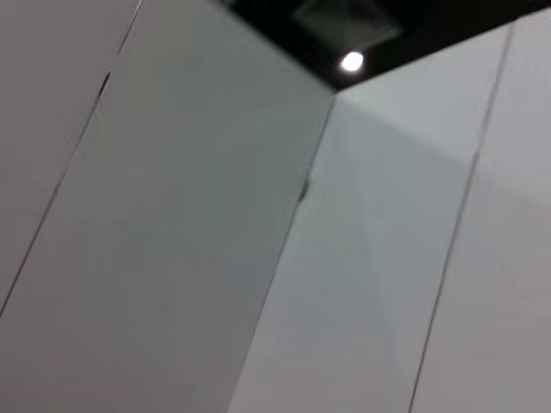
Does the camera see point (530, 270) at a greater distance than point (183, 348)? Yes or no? No.
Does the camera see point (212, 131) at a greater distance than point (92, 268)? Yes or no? Yes.
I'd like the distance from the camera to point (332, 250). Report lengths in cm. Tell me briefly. Approximately 85.0 cm.
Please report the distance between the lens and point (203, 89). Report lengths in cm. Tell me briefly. Depth: 89.7 cm.
